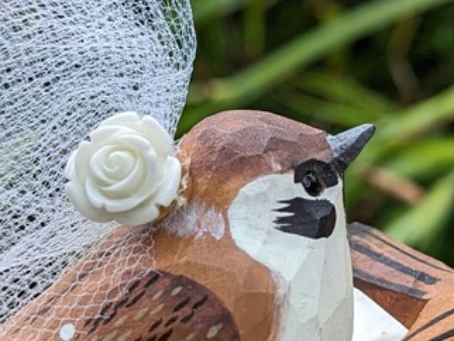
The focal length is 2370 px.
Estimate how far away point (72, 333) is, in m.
0.372
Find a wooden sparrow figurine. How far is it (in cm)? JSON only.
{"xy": [62, 202], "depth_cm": 38.8}
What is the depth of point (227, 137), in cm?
37.4
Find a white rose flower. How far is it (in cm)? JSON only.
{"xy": [124, 171], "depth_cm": 36.6}
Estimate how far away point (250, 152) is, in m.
0.373
